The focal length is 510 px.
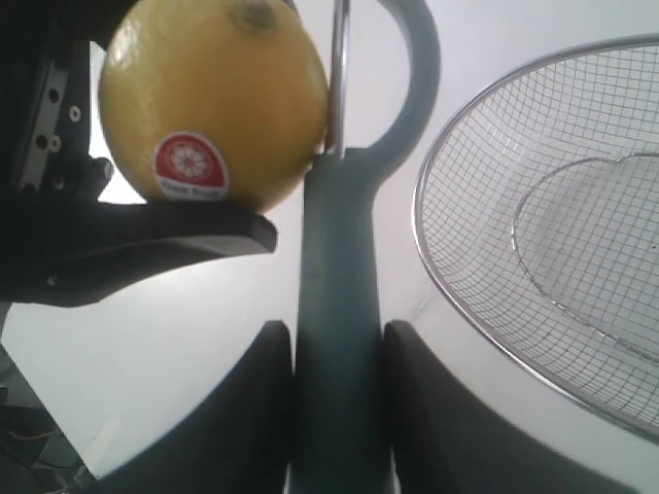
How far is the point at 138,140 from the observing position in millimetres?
116

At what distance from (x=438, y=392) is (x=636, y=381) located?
0.829 ft

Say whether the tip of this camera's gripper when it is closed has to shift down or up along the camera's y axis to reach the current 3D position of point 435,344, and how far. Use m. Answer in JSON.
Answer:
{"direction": "down", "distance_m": 0.048}

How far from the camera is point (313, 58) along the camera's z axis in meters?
0.123

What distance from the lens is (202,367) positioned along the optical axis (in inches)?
17.87

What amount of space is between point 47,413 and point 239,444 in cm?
58.1

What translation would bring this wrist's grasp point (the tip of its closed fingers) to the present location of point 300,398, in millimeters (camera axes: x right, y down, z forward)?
(-7, 0, -22)

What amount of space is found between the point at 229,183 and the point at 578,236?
0.929ft

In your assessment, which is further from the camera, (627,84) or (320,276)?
(627,84)

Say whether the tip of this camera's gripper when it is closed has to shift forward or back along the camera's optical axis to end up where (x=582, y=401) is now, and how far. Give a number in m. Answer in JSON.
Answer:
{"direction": "forward", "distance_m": 0.113}

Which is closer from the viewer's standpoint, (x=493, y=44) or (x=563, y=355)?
(x=563, y=355)

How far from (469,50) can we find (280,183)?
1.292 ft

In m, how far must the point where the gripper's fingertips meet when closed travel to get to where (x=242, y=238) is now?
0.039

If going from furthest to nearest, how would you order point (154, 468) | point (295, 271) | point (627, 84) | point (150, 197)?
point (295, 271)
point (627, 84)
point (150, 197)
point (154, 468)

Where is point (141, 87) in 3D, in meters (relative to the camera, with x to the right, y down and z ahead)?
(-0.041, -0.030, 0.112)

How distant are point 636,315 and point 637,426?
9.6cm

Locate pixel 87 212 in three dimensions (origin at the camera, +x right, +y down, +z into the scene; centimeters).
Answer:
(-6.0, -0.3, 12.7)

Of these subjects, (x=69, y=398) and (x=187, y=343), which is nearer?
(x=187, y=343)

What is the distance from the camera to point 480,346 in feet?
1.097

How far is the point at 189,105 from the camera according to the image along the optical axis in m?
0.109

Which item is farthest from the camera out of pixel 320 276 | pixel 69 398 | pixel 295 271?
pixel 69 398

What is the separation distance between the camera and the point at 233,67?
0.109 meters

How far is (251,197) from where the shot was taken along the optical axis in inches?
4.93

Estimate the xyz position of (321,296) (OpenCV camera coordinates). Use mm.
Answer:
(-1, 15, 104)

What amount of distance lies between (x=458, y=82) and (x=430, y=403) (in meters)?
0.414

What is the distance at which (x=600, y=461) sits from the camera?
275mm

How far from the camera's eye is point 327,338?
100 mm
